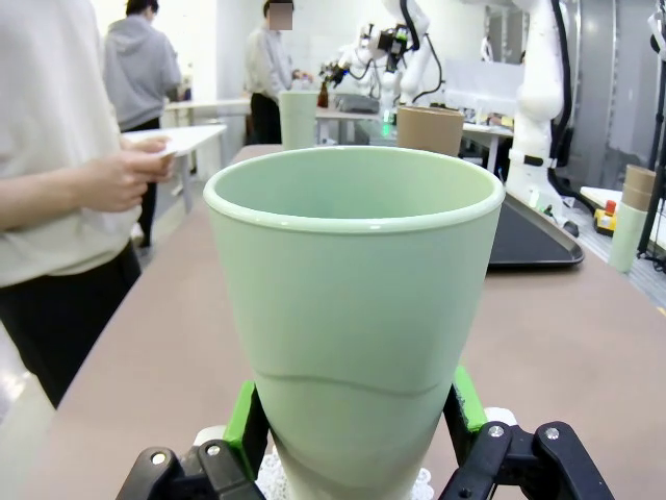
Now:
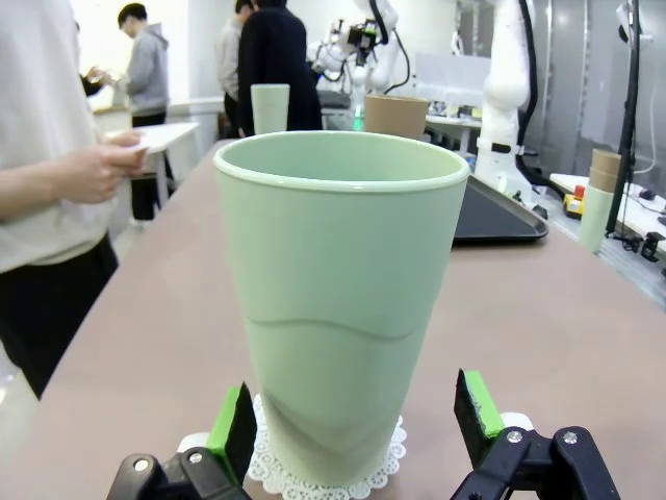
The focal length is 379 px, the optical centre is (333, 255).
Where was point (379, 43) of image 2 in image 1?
[410, 48]
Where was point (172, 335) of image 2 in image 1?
[188, 367]
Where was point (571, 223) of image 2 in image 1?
[602, 240]
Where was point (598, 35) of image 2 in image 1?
[627, 44]
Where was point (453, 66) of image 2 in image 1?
[483, 72]
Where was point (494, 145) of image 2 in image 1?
[527, 157]
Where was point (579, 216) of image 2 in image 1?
[610, 233]
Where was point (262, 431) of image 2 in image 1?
[281, 484]
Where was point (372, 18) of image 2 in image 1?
[402, 22]
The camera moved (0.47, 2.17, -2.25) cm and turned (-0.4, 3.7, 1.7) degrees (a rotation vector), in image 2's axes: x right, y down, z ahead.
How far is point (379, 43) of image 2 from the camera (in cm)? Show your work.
Match in image 1: (410, 48)
Lens distortion: too large to triangulate
Estimated depth ≈ 98.9 cm
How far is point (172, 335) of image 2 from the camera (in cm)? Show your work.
Match in image 1: (188, 367)
Lens distortion: too large to triangulate
Estimated depth ≈ 27.5 cm
